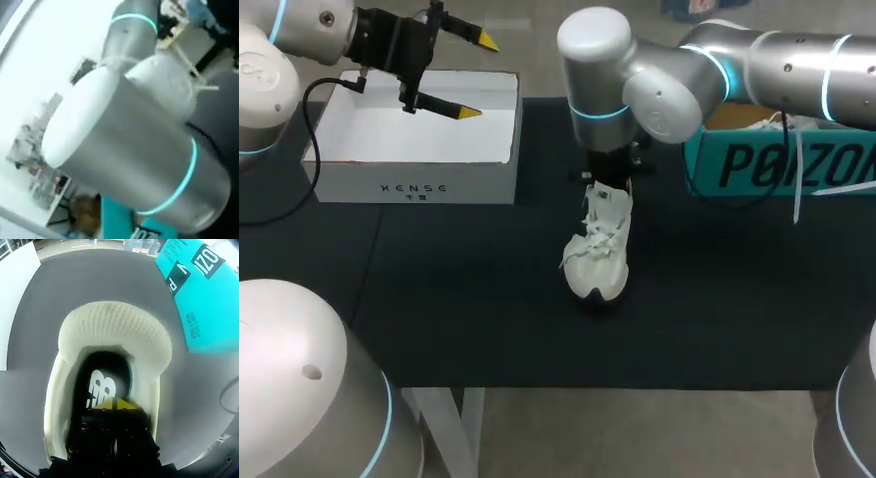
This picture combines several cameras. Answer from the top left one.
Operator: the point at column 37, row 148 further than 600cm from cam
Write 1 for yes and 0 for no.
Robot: 0
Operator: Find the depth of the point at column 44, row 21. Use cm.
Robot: 302.2cm
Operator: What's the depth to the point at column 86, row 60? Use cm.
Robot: 288.1cm
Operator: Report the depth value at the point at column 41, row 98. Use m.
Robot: 3.323m
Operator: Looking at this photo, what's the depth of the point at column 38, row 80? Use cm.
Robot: 324.9cm
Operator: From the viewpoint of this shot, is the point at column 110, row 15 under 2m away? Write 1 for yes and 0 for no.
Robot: 0
